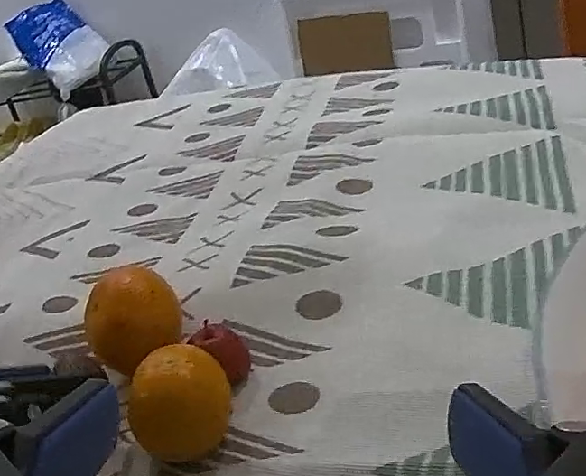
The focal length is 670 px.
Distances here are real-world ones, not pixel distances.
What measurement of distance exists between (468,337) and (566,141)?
156 mm

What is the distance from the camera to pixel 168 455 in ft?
0.70

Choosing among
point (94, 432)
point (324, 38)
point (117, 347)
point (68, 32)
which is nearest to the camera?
point (94, 432)

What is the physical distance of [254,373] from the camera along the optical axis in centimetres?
25.4

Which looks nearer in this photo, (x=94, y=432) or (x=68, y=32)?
(x=94, y=432)

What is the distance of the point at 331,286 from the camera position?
0.28 m

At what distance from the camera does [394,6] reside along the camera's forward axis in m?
1.62

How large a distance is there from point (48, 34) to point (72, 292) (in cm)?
174.6

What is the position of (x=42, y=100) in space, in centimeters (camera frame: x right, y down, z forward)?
(-79.0, -43.3, 200.3)

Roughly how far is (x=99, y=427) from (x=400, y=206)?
226 mm

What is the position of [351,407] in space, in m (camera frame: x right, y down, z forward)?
(0.020, 0.058, 0.227)

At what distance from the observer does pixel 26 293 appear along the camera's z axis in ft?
1.08

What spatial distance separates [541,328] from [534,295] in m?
0.07

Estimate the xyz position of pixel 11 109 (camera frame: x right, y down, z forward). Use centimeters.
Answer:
(-91.1, -41.4, 202.6)

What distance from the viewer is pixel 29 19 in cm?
179.9

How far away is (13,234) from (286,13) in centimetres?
143.2

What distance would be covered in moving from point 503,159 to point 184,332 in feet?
0.60

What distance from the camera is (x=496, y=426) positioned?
4.39 inches

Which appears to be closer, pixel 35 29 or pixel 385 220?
pixel 385 220

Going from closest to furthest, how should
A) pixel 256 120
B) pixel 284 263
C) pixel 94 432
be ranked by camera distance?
pixel 94 432, pixel 284 263, pixel 256 120

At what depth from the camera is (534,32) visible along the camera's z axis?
1559 mm

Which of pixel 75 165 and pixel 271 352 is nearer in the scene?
pixel 271 352

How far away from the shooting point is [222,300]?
287 millimetres
